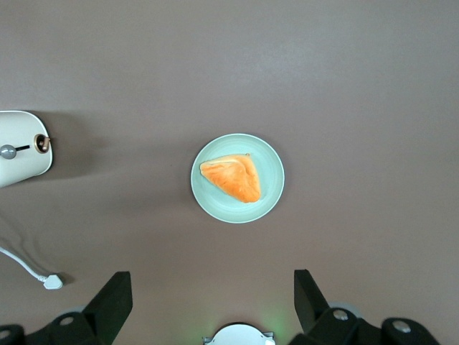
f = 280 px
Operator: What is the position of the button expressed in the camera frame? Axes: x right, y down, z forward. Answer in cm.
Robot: [-36.9, -3.5, 45.0]
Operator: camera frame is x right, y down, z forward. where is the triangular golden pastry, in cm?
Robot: [-0.3, 1.0, 56.9]
